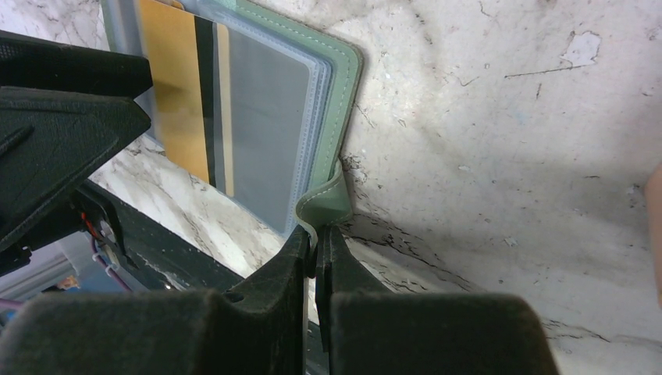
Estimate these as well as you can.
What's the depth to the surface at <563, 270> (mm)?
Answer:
About 104 millimeters.
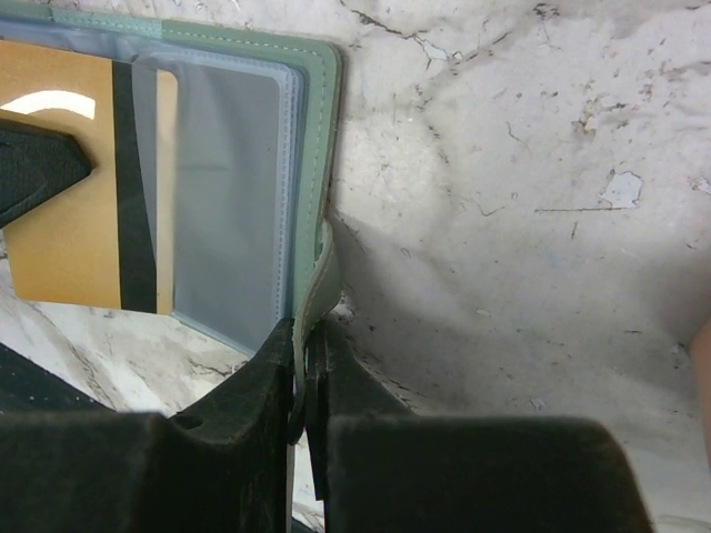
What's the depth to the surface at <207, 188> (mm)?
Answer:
About 142 millimeters.
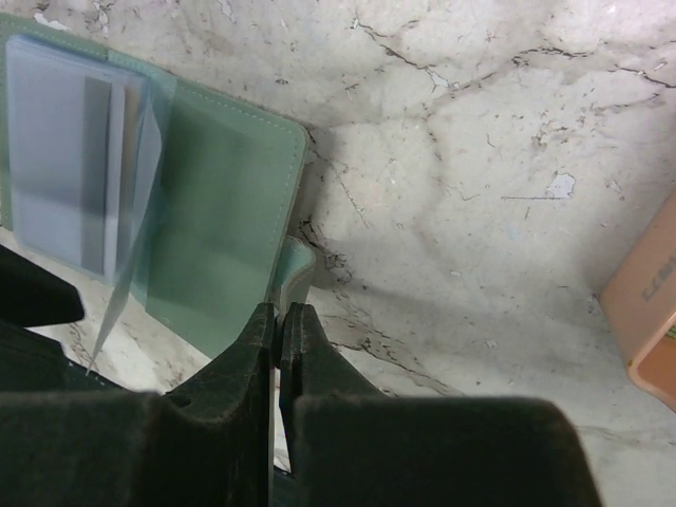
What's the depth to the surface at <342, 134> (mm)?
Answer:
About 159 millimeters.
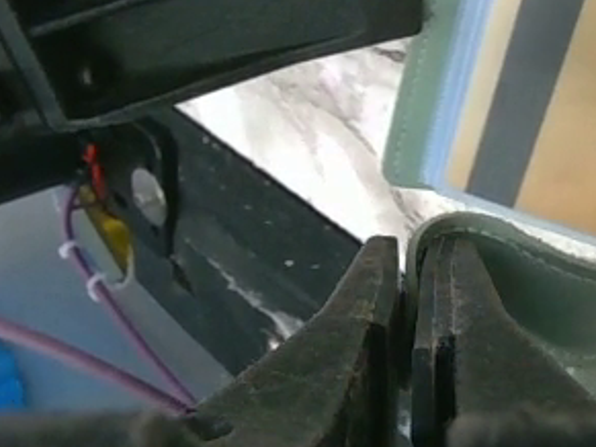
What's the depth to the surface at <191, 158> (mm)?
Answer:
About 419 millimeters.
